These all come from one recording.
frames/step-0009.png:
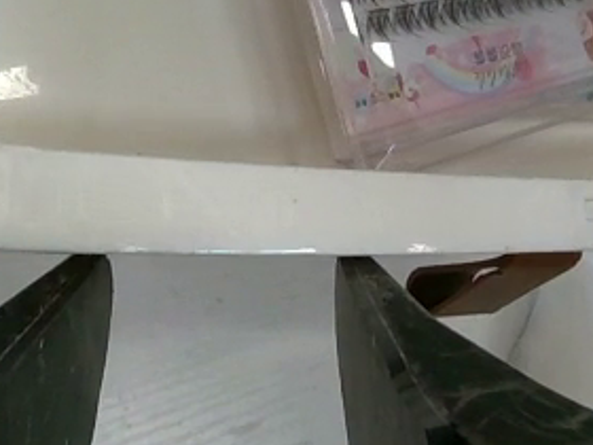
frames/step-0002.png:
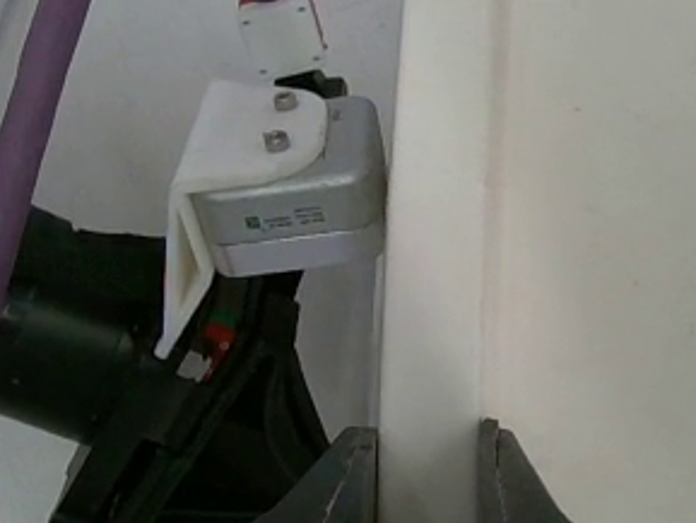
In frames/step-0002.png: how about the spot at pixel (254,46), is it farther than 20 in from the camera No.
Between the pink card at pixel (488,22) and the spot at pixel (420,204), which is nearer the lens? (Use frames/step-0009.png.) spot at pixel (420,204)
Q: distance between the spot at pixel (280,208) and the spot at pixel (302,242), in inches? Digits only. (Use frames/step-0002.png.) 0.4
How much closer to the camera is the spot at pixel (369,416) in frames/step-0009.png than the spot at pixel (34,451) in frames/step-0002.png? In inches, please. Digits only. 11.0
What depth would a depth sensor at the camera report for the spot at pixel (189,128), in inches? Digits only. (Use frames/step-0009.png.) 7.2
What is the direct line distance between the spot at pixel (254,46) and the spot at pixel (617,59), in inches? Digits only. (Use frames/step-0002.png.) 4.1
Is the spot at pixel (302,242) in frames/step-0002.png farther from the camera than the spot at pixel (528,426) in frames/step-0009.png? Yes.
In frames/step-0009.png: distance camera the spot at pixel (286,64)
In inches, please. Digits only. 7.8
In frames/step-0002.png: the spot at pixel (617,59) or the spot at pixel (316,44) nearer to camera spot at pixel (617,59)
